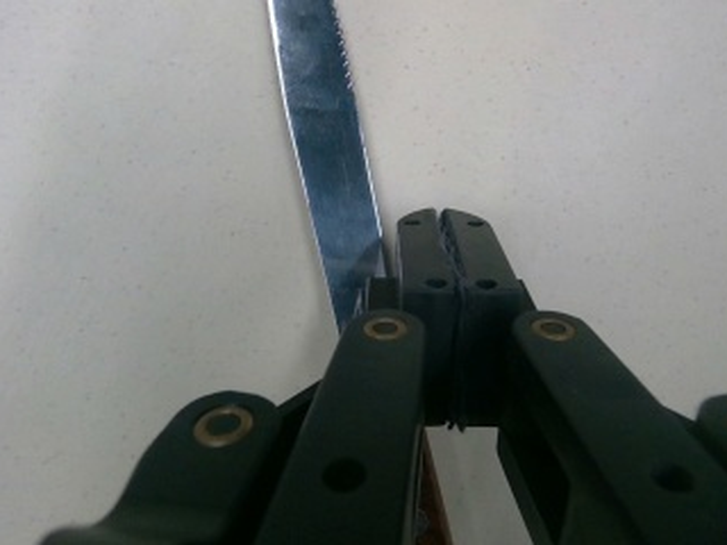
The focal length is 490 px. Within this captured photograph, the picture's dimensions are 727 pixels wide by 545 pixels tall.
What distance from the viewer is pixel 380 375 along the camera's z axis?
2.51 inches

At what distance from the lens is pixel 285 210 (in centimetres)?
11.0

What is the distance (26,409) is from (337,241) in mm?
72

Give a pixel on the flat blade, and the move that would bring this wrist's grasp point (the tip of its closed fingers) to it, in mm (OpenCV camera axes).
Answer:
(321, 137), offset (-23, -26, 4)

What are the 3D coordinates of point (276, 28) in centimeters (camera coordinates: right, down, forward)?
(-1.9, -5.5, 11.2)

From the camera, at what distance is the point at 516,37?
11.5cm

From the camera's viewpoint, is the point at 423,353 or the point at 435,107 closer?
the point at 423,353

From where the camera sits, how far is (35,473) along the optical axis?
0.105 m

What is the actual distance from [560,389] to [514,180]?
65 millimetres

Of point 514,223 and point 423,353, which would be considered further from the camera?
point 514,223

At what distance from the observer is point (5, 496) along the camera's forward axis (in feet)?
0.342

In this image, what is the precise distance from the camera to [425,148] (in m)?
0.112

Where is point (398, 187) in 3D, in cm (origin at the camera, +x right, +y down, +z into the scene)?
(0.8, -1.9, 11.1)

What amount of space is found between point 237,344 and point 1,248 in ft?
0.171

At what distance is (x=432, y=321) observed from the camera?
3.09 inches

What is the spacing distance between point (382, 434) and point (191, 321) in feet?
0.217

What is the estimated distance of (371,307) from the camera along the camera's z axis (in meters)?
0.083
